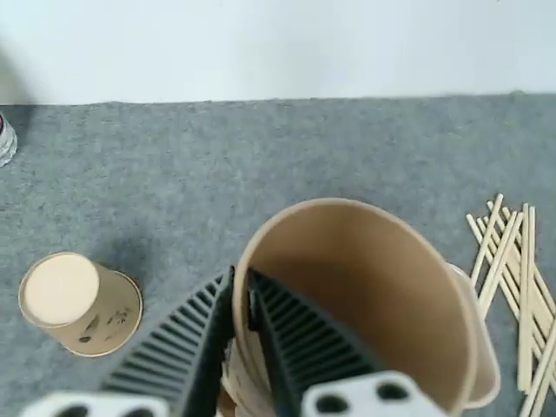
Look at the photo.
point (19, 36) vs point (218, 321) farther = point (19, 36)
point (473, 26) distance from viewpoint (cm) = 38.0
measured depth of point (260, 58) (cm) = 40.5
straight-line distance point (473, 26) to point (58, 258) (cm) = 40.9
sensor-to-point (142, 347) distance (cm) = 9.2
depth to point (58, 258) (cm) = 26.3
